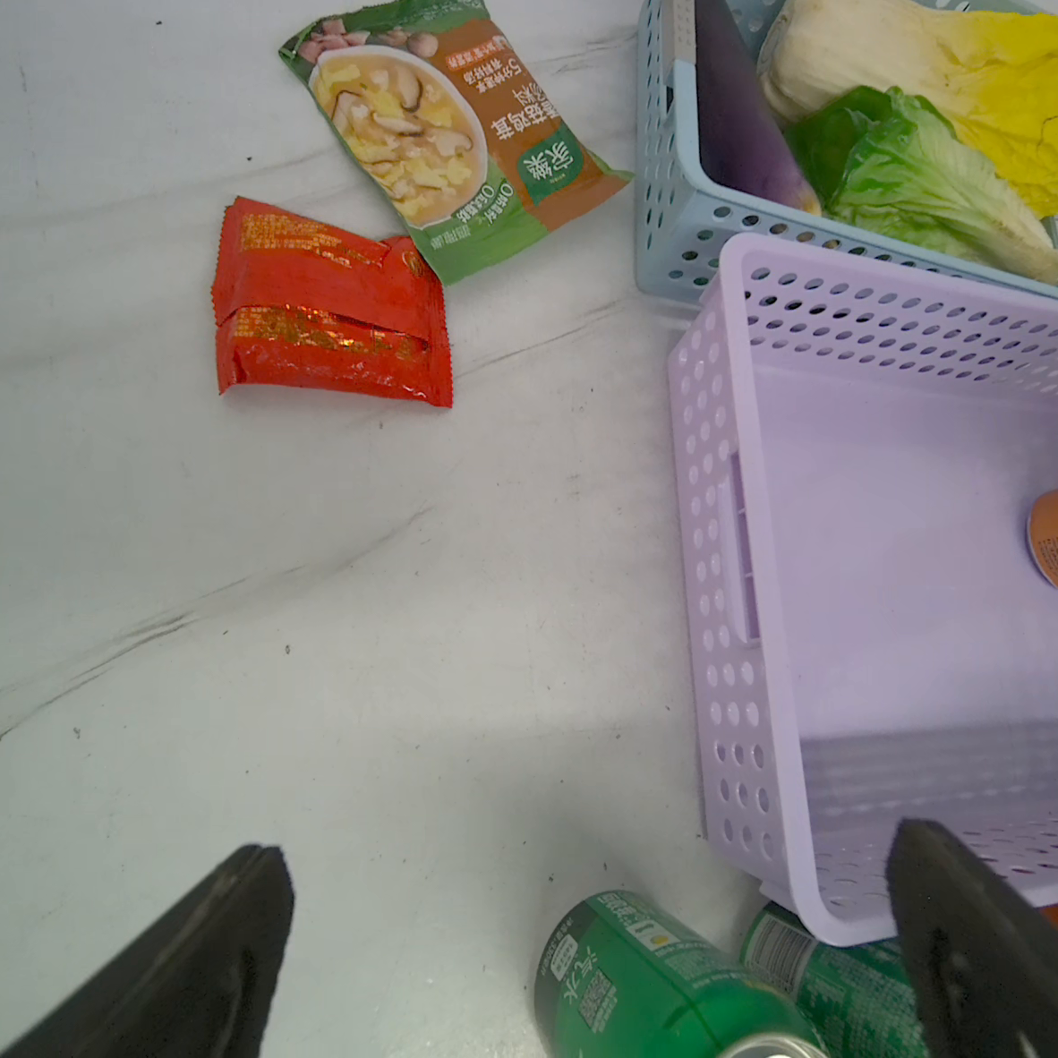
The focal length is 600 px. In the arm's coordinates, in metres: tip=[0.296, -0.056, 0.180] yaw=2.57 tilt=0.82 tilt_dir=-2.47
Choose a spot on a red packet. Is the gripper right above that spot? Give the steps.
Red packet: pixel (330, 306)
Spot straight below the gripper: (416, 774)
Offset right in the picture ≈ -0.050 m
Offset up in the picture ≈ 0.178 m
Picture right, in the arm's axes = (cos(yaw), sin(yaw)) = (cos(2.57), sin(2.57)) = (-0.841, 0.541)
Picture up, in the arm's axes = (-sin(yaw), cos(yaw)) = (-0.541, -0.841)
Move = offset right × picture right + offset up × picture up = -0.050 × (-0.841, 0.541) + 0.178 × (-0.541, -0.841) = (-0.054, -0.177) m
Target = tip + move = (0.296, -0.056) + (-0.054, -0.177) = (0.242, -0.233) m
Distance to move = √((-0.054)² + (-0.177)²) = 0.185 m
Lined up (within 0.02 m)? 0.185 ≥ 0.02, so no
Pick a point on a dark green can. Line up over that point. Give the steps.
Dark green can: pixel (641, 988)
Spot straight below the gripper: (416, 774)
Offset right in the picture ≈ 0.061 m
Offset up in the picture ≈ -0.052 m
Picture right, in the arm's axes = (cos(yaw), sin(yaw)) = (cos(2.57), sin(2.57)) = (-0.841, 0.541)
Picture up, in the arm's axes = (-sin(yaw), cos(yaw)) = (-0.541, -0.841)
Move = offset right × picture right + offset up × picture up = 0.061 × (-0.841, 0.541) + (-0.052) × (-0.541, -0.841) = (-0.023, 0.077) m
Target = tip + move = (0.296, -0.056) + (-0.023, 0.077) = (0.273, 0.021) m
Distance to move = √((-0.023)² + 0.077²) = 0.080 m
Lined up before the move (within 0.02 m)? 0.080 ≥ 0.02, so no
